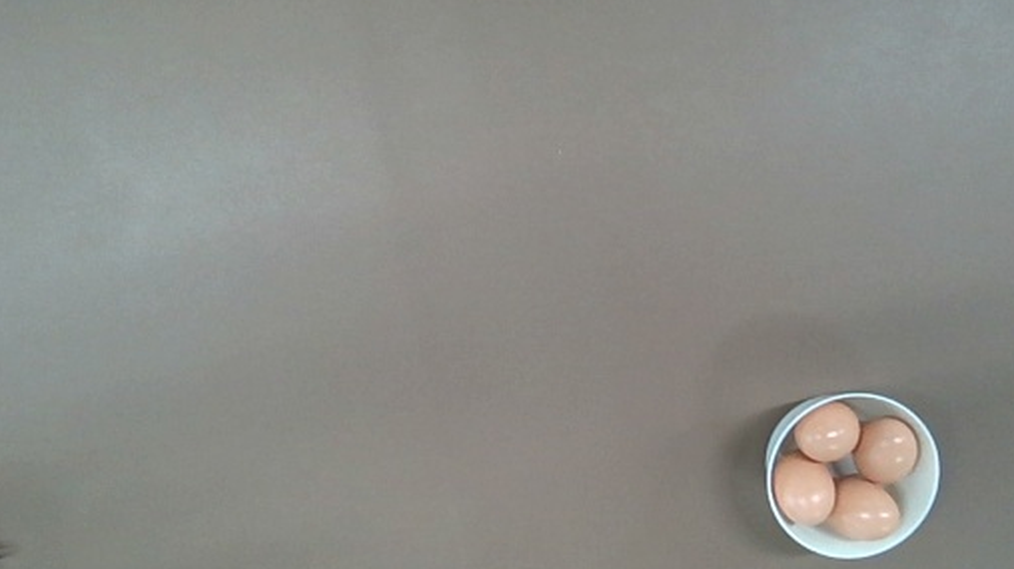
[request] depth from camera for the orange-brown egg seen at (865, 510)
[reply] Estimated at 514 millimetres.
[request] To grasp the orange-brown egg seen at (865, 510), what opening width is needed?
[reply] Best guess: 44 millimetres.
